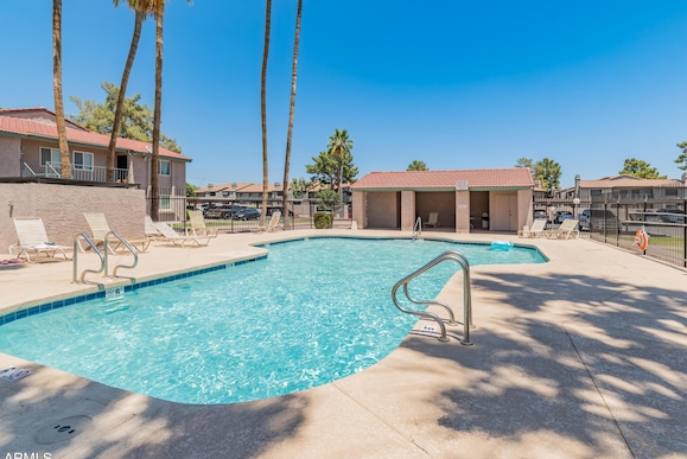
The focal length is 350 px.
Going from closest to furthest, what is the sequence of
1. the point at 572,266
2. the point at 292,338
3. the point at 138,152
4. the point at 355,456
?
the point at 355,456, the point at 292,338, the point at 572,266, the point at 138,152

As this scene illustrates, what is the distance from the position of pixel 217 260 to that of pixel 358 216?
1480 centimetres

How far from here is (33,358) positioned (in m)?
4.36

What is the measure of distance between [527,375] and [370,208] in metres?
23.0

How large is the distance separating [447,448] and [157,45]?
20458mm

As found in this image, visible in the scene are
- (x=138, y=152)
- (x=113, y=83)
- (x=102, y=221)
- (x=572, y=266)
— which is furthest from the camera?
(x=113, y=83)

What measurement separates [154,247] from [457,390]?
13.5 meters

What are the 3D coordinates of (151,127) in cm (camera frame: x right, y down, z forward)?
(-2203, -1169, 4068)

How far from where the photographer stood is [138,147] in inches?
1074

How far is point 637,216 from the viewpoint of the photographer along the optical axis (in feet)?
66.5

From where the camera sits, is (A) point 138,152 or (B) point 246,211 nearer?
(A) point 138,152

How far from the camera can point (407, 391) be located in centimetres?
275

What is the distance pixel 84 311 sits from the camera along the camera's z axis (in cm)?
600

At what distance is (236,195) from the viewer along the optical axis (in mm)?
69784

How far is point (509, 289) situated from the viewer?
6.29 metres

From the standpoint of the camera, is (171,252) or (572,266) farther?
(171,252)

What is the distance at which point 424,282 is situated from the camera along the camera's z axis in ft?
28.8

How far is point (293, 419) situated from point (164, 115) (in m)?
39.6

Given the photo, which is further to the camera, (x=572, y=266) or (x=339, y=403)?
(x=572, y=266)

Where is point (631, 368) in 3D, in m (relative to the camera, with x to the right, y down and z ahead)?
(2.60, 1.25, 3.17)

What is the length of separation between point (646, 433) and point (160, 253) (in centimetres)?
1232

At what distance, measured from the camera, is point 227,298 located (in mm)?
7345

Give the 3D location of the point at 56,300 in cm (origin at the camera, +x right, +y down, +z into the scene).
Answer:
(-473, 117, 587)
